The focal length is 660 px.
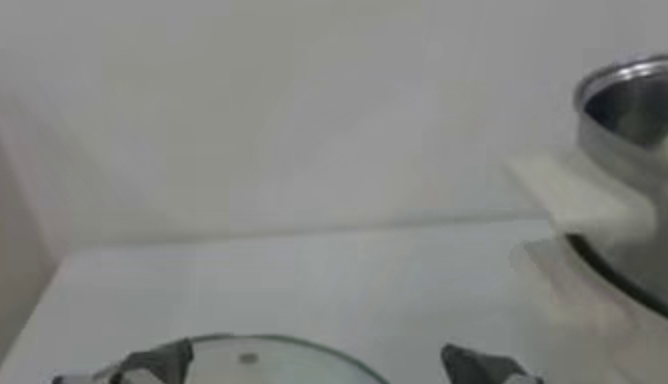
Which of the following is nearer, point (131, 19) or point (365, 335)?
point (365, 335)

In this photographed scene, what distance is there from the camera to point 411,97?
0.665m

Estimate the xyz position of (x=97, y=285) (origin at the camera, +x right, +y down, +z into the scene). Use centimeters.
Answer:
(-23.2, 9.1, 63.1)

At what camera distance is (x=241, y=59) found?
63.8 cm

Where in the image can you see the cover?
[235,367]

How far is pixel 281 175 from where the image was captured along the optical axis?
0.689m

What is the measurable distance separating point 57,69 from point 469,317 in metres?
0.451

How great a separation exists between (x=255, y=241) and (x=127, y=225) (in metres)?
0.141

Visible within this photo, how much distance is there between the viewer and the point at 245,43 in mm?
631

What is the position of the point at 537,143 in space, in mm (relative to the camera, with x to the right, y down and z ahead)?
(209, -51, 694)

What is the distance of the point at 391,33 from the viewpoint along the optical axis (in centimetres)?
63.8

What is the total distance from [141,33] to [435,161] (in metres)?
0.322

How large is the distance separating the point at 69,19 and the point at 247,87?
180 mm

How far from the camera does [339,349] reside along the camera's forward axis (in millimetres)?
531

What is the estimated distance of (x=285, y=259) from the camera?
2.167ft

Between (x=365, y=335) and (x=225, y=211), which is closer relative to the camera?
(x=365, y=335)

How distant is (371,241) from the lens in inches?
27.06

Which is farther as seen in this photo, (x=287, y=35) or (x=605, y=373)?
(x=287, y=35)
